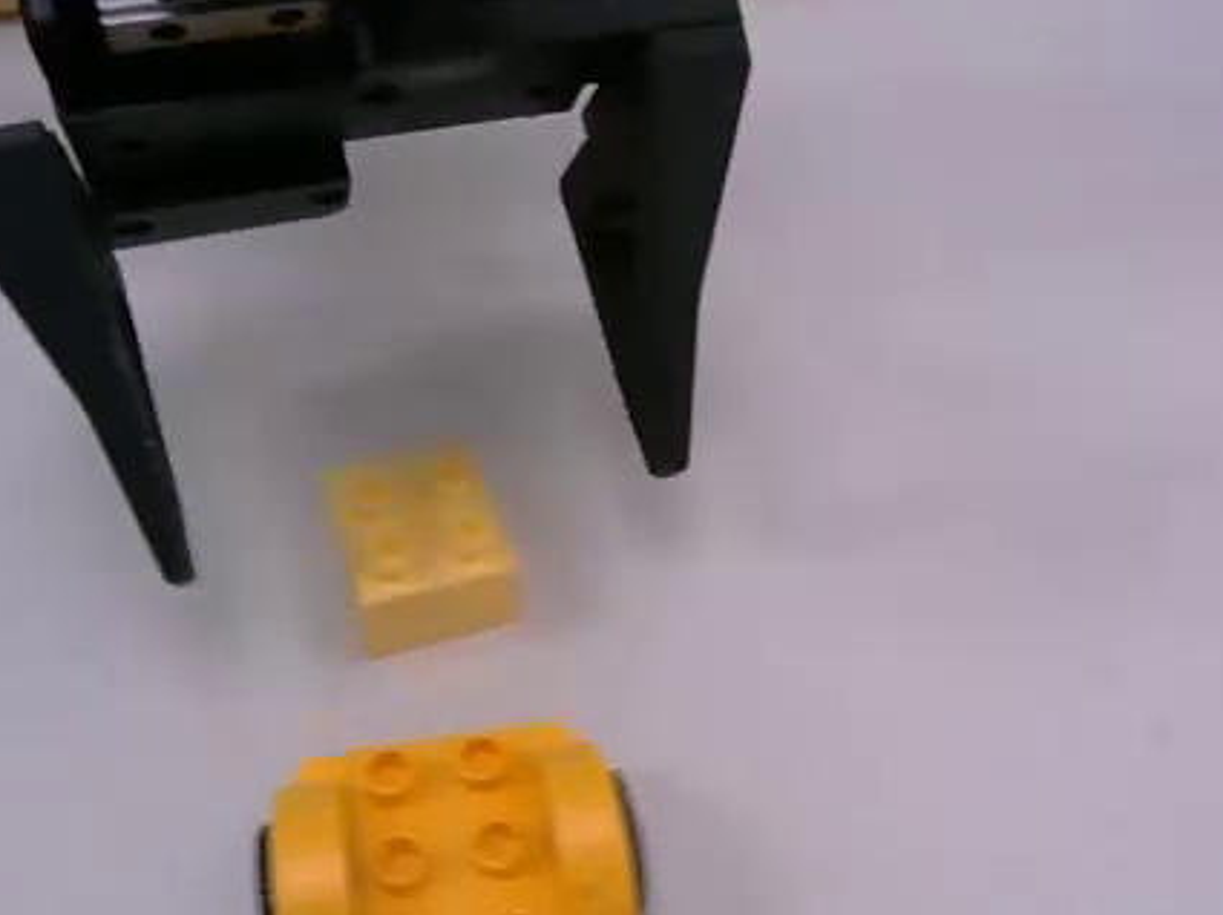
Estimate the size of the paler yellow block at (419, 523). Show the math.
True size: about 4.1 cm
Edge pixels: (402, 459), (450, 637)
Size in pixels = sqrt((450 - 402)^2 + (637 - 459)^2) = 184 px
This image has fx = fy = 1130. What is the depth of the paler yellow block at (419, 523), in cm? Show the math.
Depth = focal length * true size / size in pixels = 1130 * 4.1 / 184 = 25.2 cm
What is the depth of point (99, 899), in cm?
20.2
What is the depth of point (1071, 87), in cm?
38.9
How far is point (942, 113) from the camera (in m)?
0.375
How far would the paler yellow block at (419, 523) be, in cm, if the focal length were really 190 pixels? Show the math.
Depth = focal length * true size / size in pixels = 190 * 4.1 / 184 = 4.2 cm
